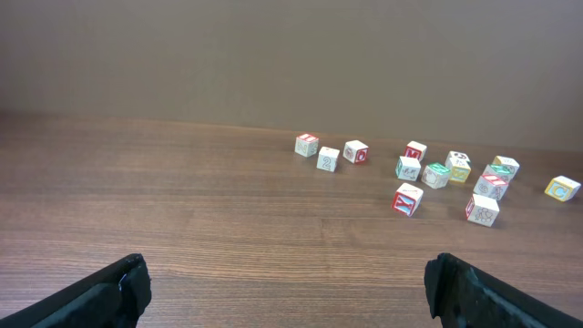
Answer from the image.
Q1. fingertips to the pale wooden cube located at 483,210, forward component along the gripper's axis only in centimetres?
A1. 26.2 cm more.

Q2. lateral delta fingertips to the pale wooden cube located at 483,210
Answer in centimetres.
A2. I'd say 26.0 cm right.

